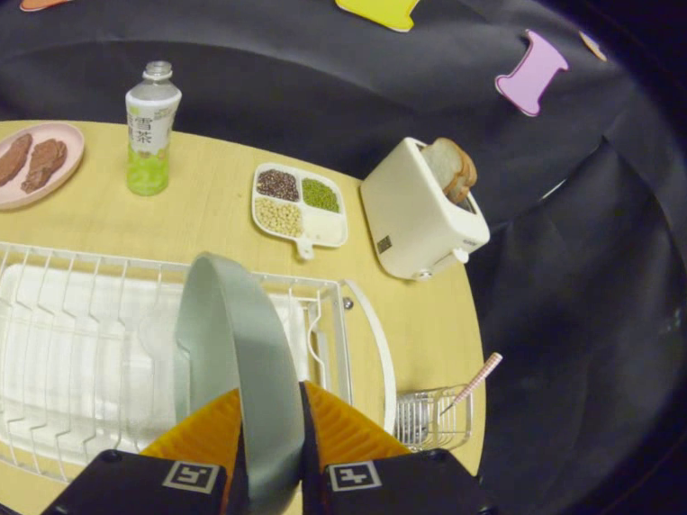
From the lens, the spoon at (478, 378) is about 295 millimeters away.
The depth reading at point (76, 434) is 127 millimeters.
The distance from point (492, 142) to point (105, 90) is 865 millimeters.
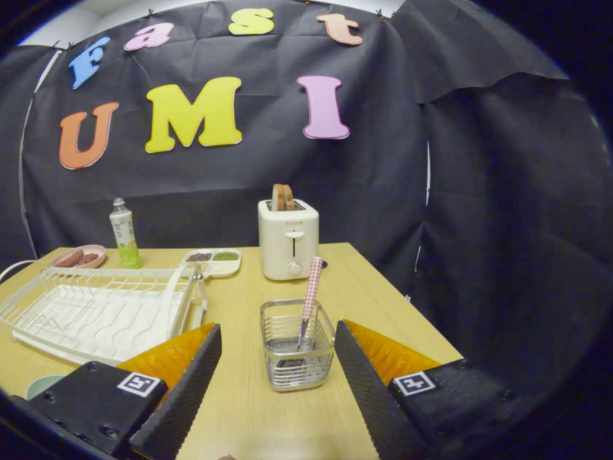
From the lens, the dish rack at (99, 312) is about 264 millimeters away.
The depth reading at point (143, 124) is 586 millimeters.
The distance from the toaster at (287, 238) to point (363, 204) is 472 millimeters.
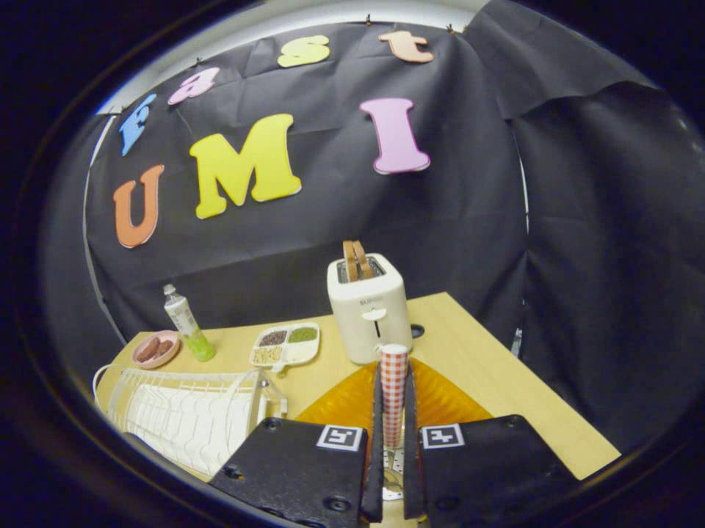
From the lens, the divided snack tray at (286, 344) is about 476 millimeters away.
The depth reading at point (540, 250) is 594 millimeters.
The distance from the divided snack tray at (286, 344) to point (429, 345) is 302 millimeters.
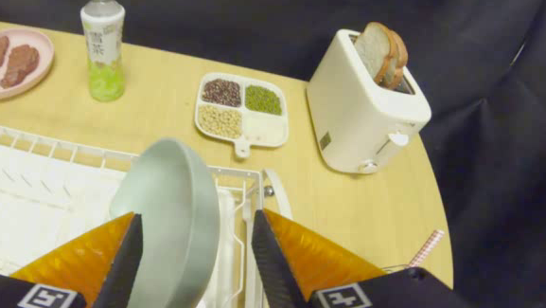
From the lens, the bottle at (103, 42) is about 342 millimeters away.
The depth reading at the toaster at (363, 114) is 406 millimeters.
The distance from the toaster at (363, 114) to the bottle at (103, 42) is 378 millimeters.
